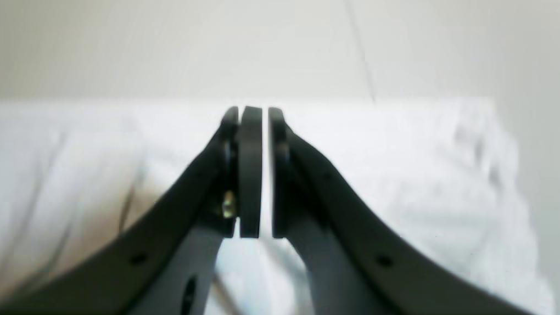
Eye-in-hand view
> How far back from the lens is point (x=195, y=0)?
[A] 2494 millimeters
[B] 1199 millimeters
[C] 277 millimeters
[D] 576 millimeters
C
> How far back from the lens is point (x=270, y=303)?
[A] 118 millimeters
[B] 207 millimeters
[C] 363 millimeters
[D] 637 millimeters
B
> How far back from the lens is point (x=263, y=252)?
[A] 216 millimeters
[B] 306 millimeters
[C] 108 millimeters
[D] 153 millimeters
A
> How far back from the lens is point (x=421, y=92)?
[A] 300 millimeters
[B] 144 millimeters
A
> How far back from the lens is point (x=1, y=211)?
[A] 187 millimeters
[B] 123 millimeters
A
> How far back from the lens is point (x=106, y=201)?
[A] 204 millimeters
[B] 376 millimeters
A
